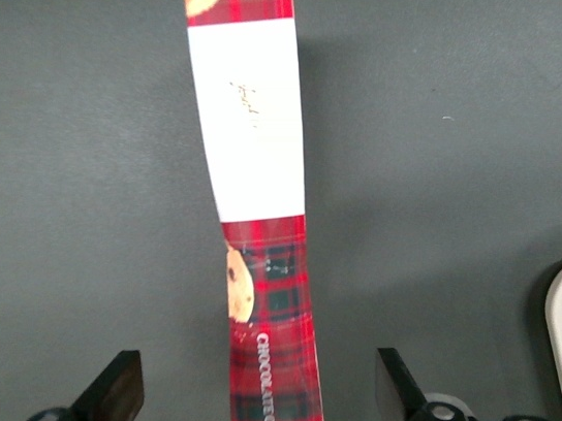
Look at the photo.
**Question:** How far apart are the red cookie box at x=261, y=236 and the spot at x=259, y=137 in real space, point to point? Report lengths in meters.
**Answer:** about 0.037 m

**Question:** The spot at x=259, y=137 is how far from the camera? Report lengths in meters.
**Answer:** about 0.148 m

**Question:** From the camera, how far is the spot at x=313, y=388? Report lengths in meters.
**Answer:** about 0.164 m

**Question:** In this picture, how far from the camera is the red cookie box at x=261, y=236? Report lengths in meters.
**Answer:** about 0.151 m

